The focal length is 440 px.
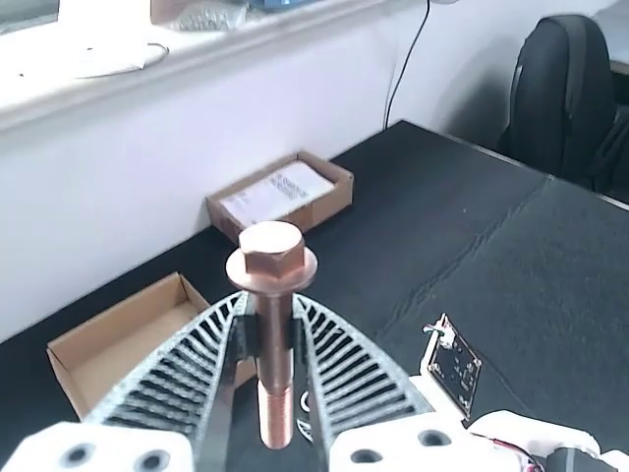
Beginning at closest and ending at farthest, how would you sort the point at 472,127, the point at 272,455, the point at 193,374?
the point at 193,374 → the point at 272,455 → the point at 472,127

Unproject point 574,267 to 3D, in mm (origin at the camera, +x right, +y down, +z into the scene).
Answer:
(338, 42, 579)

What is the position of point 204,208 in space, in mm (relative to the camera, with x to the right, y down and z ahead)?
(-160, -39, 647)

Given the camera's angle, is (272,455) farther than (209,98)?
No

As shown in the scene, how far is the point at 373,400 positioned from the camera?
87mm

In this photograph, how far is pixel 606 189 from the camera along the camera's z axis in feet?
3.909

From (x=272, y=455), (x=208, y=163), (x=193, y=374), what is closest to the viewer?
(x=193, y=374)

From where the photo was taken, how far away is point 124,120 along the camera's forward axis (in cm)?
50.6

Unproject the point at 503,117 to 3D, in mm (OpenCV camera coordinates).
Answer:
(512, -319, 1206)

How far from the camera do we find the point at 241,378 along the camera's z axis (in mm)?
475

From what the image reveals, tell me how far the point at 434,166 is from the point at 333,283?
1.086 ft

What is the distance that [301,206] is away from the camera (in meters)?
0.624

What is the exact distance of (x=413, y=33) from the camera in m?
0.801

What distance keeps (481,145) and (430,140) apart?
1.336ft

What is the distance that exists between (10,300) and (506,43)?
42.61 inches

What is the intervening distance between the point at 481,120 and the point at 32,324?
104.0 centimetres

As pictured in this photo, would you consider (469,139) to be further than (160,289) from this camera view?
Yes

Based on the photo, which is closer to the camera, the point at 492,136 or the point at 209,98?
the point at 209,98

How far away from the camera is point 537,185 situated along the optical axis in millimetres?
722

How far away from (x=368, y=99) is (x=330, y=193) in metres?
0.243

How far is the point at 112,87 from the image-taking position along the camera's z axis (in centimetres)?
47.4

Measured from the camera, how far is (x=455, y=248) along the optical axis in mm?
621

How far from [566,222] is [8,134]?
0.702 metres
